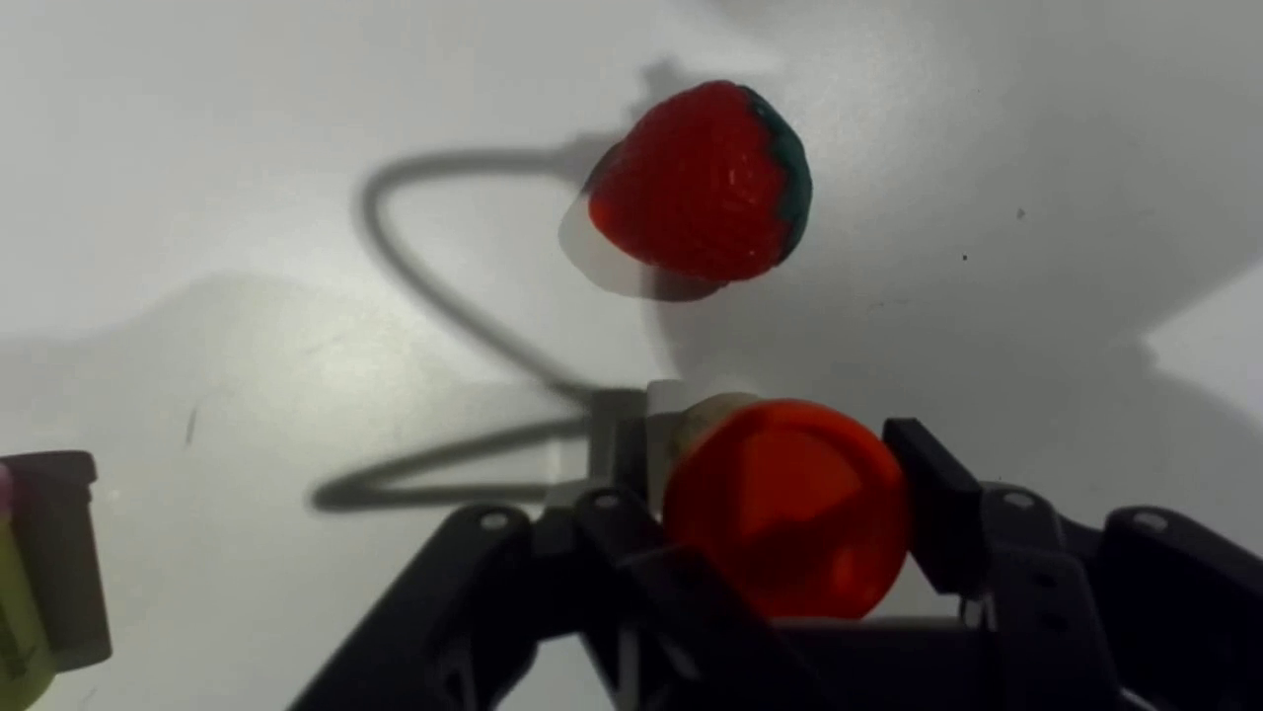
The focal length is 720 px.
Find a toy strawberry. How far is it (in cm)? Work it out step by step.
Pixel: (705, 189)
Edge pixels: (636, 123), (783, 259)
Span in the image = √((783 − 636)² + (259 − 123)²) = 200 px
Real span ≈ 4.4 cm
Depth = focal length × real span ÷ span in the image = 720 × 4.4 ÷ 200 = 15.8 cm
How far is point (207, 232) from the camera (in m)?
0.182
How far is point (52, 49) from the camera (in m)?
0.175
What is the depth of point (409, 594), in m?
0.099
